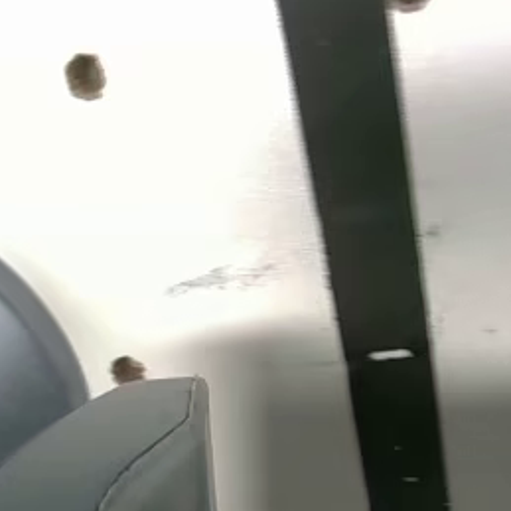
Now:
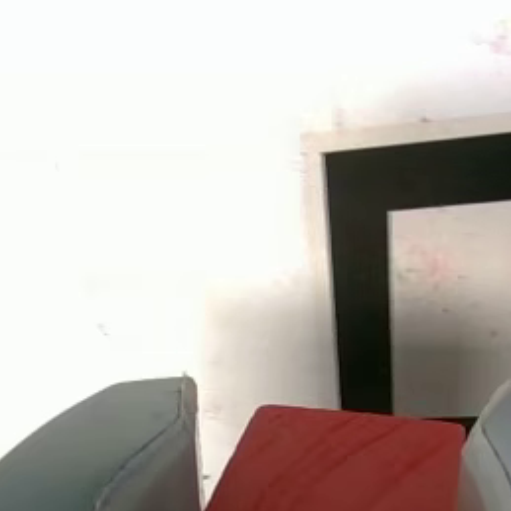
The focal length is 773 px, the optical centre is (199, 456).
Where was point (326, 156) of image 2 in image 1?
out of view
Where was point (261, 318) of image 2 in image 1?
out of view
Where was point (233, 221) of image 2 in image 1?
out of view
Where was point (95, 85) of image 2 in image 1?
out of view
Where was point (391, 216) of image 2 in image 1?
out of view
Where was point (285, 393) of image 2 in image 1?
out of view
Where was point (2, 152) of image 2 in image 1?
out of view
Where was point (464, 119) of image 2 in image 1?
out of view
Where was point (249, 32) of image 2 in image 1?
out of view
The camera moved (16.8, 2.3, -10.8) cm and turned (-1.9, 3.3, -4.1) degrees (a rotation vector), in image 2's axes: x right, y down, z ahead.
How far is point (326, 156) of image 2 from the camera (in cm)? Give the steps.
Same point in image 1: out of view, so can't triangulate
Depth ≈ 21.9 cm
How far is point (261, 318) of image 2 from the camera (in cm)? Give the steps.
Same point in image 1: out of view, so can't triangulate
Depth ≈ 25.0 cm
